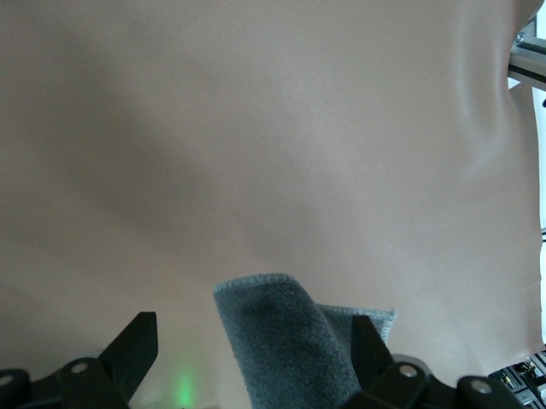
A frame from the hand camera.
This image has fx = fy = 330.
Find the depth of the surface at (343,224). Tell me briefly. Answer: Depth: 57.8 cm.
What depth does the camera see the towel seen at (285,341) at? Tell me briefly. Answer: Somewhere near 17.5 cm.
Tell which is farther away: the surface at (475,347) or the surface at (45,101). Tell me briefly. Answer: The surface at (475,347).
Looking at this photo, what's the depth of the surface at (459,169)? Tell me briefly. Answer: Depth: 55.9 cm.
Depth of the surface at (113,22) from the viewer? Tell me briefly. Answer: Somewhere near 33.4 cm.
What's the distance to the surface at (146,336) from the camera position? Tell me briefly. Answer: Looks like 13.8 cm.
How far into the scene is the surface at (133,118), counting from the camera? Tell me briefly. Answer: Estimated at 39.5 cm.
